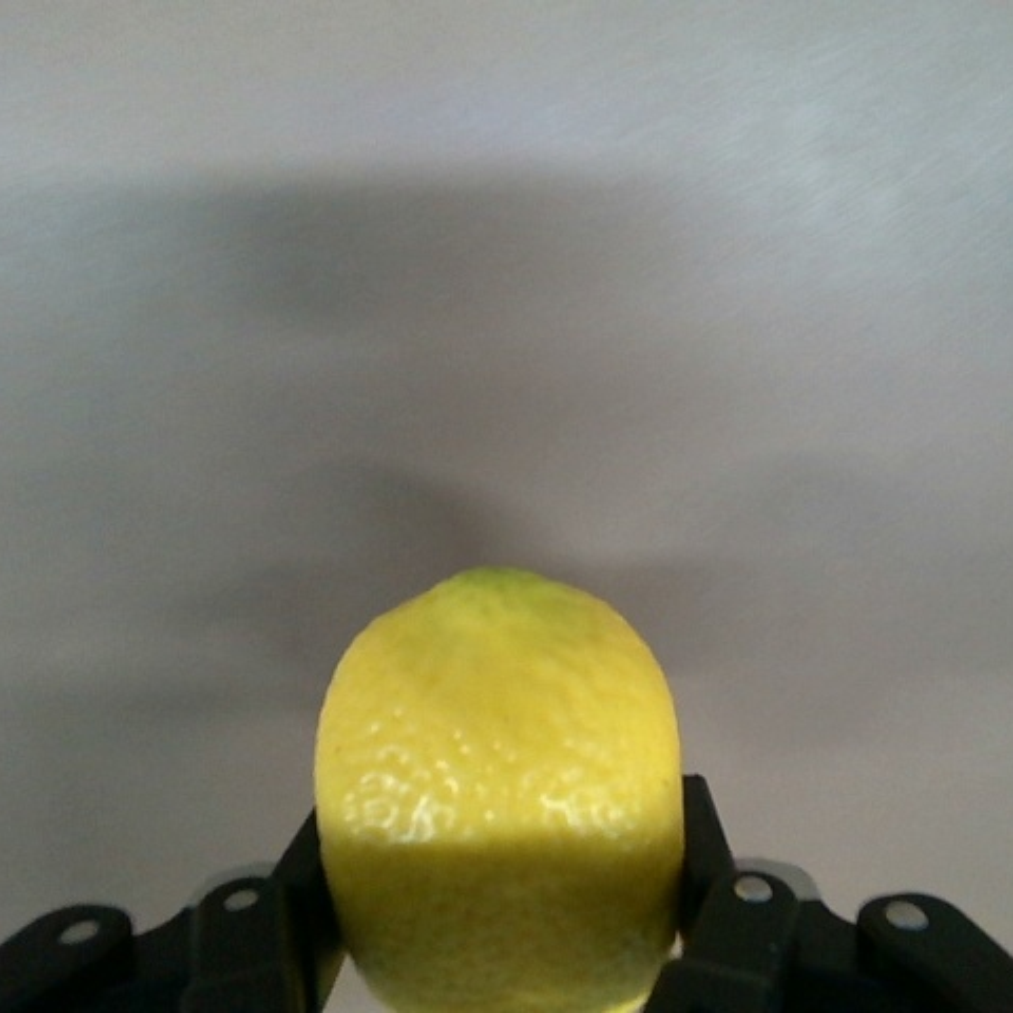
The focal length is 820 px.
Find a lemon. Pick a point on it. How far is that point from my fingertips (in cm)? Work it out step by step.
Where the fingertips would meet: pixel (519, 807), depth ≈ 16.4 cm
Lemon: pixel (499, 739), depth ≈ 11.7 cm
Ahead = object depth − fingertip depth = 11.7 − 16.4 = -4.7 cm
Right of the fingertips ≈ 0.0 cm
Down from the fingertips ≈ -2.7 cm
Straight-line distance = √(ahead² + right² + down²) = √((-4.7)² + 0.0² + (-2.7)²) = 5.4 cm
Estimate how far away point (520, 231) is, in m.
0.189
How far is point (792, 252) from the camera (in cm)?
18.8
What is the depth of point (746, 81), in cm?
17.7
